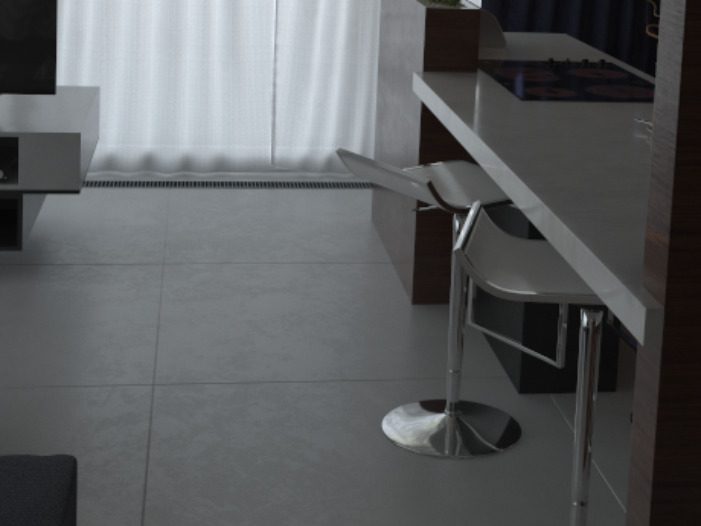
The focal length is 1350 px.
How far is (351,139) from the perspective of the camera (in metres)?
6.02

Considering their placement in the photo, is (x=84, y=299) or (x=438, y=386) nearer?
(x=438, y=386)

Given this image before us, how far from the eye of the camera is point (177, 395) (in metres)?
3.67

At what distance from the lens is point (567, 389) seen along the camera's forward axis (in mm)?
3752

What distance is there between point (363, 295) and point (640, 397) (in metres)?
2.35

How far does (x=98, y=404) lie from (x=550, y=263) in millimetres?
1416

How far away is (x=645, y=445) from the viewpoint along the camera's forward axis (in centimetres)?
217

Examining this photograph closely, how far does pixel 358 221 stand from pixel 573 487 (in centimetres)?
267

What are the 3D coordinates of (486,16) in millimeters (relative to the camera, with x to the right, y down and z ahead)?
(486, -874, 4736)

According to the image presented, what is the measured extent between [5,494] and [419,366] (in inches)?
79.6

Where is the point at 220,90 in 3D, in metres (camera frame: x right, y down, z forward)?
(-0.58, -0.75, 5.94)

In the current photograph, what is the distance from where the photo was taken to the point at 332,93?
5992mm

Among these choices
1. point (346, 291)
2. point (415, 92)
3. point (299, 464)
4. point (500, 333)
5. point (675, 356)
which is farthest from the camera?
point (346, 291)

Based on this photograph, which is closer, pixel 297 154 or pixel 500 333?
pixel 500 333

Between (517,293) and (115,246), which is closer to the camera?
(517,293)

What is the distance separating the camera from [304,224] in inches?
208

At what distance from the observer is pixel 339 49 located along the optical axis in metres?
5.95

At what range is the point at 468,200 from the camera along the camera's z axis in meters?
3.17

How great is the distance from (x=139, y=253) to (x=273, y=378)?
4.07ft

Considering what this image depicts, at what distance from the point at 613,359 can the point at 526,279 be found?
48.0 inches

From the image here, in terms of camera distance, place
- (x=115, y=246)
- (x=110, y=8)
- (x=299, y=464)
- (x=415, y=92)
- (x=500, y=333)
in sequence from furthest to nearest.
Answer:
(x=110, y=8) > (x=115, y=246) > (x=415, y=92) > (x=500, y=333) > (x=299, y=464)

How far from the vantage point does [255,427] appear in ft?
11.5

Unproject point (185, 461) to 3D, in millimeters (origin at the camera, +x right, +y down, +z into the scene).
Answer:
(-382, 452, 3306)
